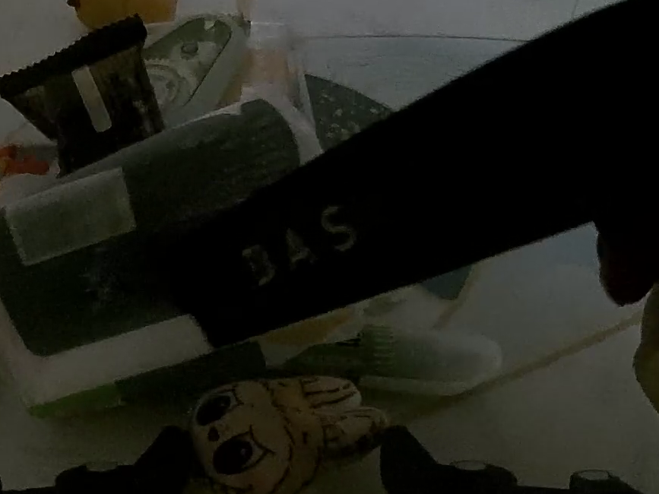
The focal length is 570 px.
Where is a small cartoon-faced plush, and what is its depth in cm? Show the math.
Location: (261, 451)
Edges: (230, 384), (313, 483)
Apparent size = sqrt((313 - 230)^2 + (483 - 384)^2) = 129 px
Actual size ≈ 3.1 cm
Depth = focal length * actual size / apparent size = 570 * 3.1 / 129 = 13.7 cm
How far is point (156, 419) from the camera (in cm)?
17.0
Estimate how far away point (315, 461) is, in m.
0.127
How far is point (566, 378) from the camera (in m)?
0.195
